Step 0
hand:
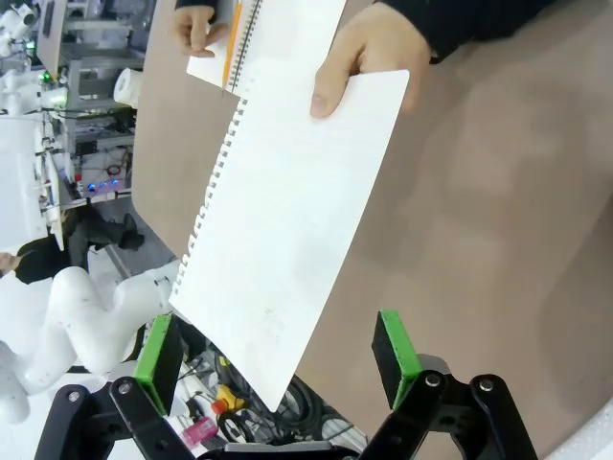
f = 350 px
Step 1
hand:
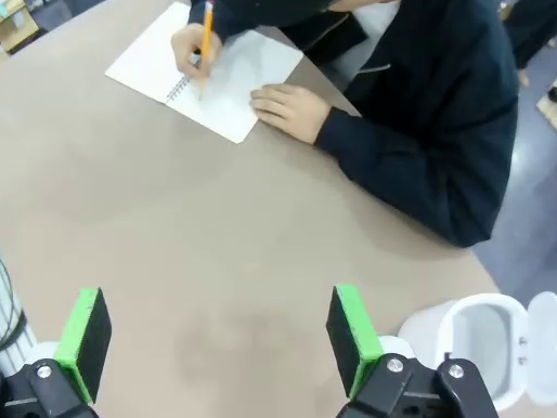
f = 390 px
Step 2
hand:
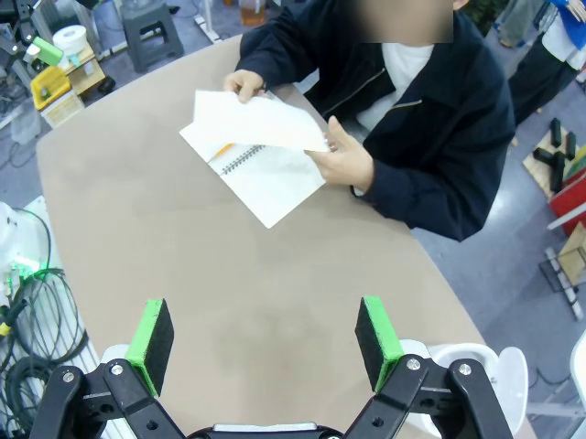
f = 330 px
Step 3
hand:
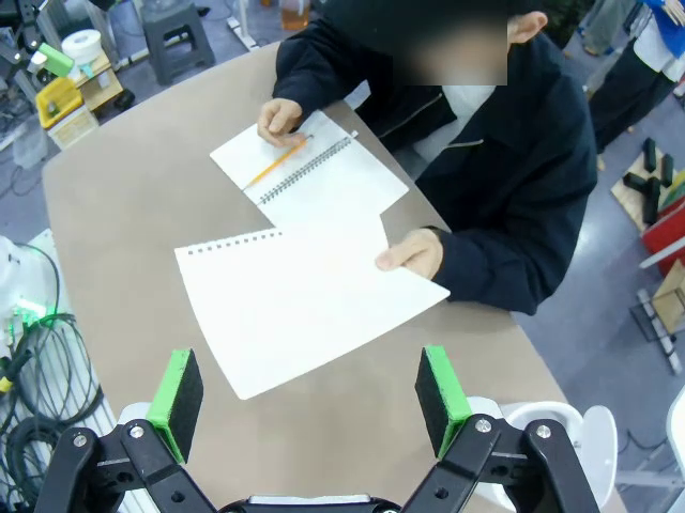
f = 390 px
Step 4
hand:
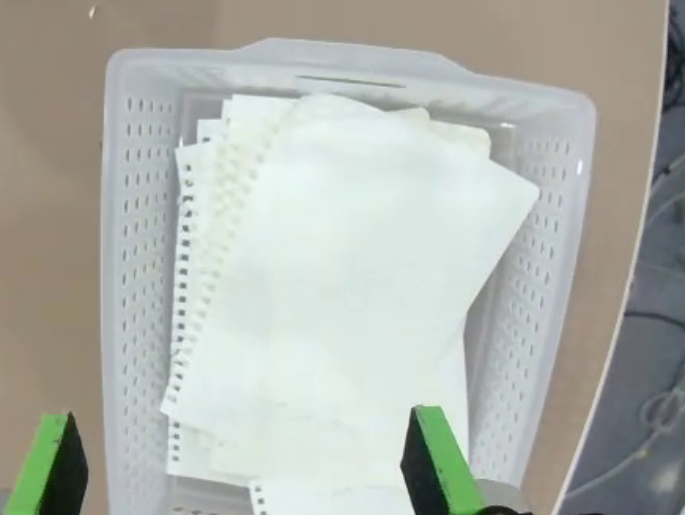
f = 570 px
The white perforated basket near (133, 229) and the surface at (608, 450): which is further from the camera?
the surface at (608, 450)
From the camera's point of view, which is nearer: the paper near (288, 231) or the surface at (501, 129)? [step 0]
the paper near (288, 231)
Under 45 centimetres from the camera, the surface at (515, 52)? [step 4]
yes
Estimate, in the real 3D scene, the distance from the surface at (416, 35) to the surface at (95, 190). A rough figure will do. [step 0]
291 centimetres
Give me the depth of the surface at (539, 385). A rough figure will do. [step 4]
25 centimetres
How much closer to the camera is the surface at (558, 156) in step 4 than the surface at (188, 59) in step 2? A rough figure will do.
45 centimetres
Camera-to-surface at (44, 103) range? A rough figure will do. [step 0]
146 centimetres
